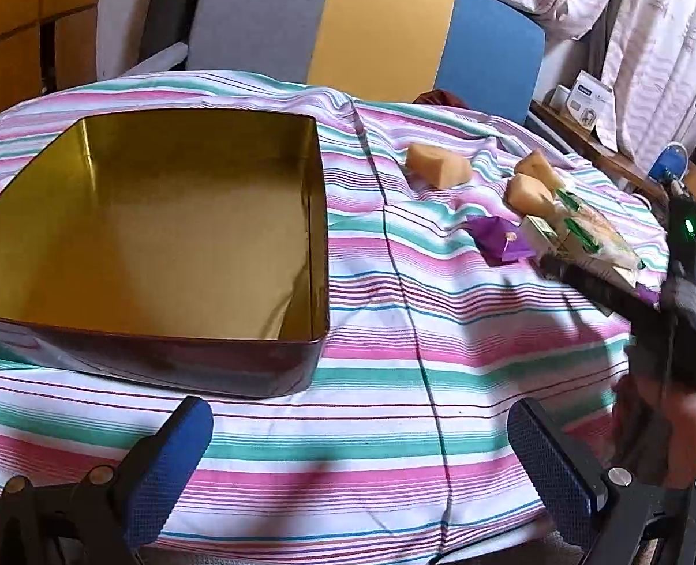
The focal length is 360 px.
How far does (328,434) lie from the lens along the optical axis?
0.175 meters

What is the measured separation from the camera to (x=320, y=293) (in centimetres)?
18.7

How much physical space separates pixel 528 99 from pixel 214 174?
1146 millimetres

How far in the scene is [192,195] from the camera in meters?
0.295

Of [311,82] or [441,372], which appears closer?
[441,372]

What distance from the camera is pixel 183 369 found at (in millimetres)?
154

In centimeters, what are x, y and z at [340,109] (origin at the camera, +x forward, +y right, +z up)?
(49.8, -1.3, 26.6)

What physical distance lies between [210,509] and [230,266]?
16.7cm

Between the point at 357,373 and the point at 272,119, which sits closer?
the point at 357,373

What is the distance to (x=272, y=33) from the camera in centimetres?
81.4

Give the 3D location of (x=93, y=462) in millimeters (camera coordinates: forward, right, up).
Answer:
(133, -135, -93)

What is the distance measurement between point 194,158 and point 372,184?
0.191 m

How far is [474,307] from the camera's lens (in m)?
0.273

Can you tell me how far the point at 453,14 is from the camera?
822mm

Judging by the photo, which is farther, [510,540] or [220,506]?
[510,540]

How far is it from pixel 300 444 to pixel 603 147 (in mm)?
1499

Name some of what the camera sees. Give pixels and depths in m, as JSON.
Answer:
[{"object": "striped tablecloth", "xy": [418, 353], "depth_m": 0.222}, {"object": "empty gold-lined tin", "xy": [142, 231], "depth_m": 0.253}]

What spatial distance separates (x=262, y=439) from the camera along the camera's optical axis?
167mm
